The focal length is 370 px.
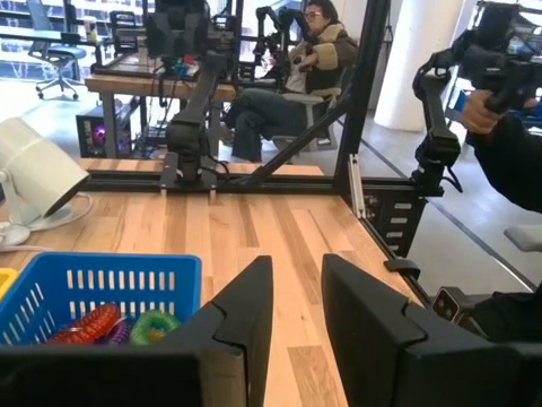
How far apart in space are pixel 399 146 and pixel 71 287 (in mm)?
4292

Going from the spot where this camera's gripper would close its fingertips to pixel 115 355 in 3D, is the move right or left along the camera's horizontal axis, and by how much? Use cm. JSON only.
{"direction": "left", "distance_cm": 2.4}

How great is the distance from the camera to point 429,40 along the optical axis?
4.128 meters

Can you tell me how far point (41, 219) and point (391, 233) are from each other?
80.0 cm

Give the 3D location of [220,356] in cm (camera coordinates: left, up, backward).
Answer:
(0.5, -1.6, -3.9)

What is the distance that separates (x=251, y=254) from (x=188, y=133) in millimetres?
296

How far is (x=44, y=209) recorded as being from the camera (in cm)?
60.6

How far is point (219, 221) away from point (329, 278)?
25.61 inches

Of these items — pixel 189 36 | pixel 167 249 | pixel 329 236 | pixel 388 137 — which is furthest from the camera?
pixel 388 137

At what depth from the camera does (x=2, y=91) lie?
4.262 m

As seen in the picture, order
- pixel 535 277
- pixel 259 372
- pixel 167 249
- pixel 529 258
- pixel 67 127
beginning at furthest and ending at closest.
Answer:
pixel 67 127
pixel 529 258
pixel 535 277
pixel 167 249
pixel 259 372

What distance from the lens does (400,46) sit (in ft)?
13.963

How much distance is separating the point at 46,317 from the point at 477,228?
2.930 metres

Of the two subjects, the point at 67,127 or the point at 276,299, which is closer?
the point at 276,299

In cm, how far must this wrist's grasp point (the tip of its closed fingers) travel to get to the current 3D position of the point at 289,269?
51.5

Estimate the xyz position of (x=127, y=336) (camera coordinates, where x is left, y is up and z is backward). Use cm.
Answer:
(9.9, -9.1, -24.9)

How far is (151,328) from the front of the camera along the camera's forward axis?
0.828 feet

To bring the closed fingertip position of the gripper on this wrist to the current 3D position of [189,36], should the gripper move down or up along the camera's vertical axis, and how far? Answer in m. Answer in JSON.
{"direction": "up", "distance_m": 0.261}

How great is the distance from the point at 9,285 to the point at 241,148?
2440 mm

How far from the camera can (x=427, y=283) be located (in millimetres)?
2013

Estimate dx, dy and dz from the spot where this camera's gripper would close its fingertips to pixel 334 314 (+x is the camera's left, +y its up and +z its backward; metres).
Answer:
(-0.007, -0.007, 0.019)

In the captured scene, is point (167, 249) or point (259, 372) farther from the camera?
point (167, 249)

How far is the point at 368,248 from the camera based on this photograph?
2.300 feet

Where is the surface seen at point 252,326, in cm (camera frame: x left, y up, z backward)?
(0.3, -2.1, -6.4)

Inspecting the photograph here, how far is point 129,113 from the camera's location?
267.2 centimetres

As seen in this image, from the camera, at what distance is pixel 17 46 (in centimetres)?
410.1

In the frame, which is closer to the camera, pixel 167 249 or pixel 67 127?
pixel 167 249
